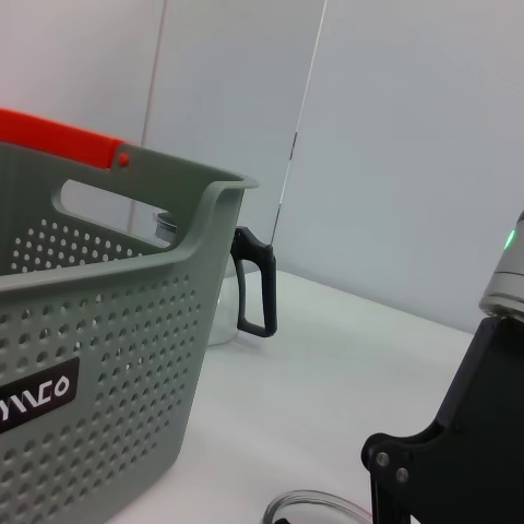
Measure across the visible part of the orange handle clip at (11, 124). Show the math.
Real size ≈ 2.4 cm
Endpoints: (8, 143), (14, 112)
Apparent size = √((14 - 8)² + (143 - 112)²) = 32 px
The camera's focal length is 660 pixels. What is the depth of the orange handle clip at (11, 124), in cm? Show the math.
Distance from the camera = focal length × real size / apparent size = 660 × 2.4 / 32 = 49.5 cm
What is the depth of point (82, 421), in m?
0.311
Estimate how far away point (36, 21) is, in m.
0.531
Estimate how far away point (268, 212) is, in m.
1.003
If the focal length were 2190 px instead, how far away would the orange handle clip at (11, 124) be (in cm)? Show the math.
Distance from the camera = focal length × real size / apparent size = 2190 × 2.4 / 32 = 164.2 cm
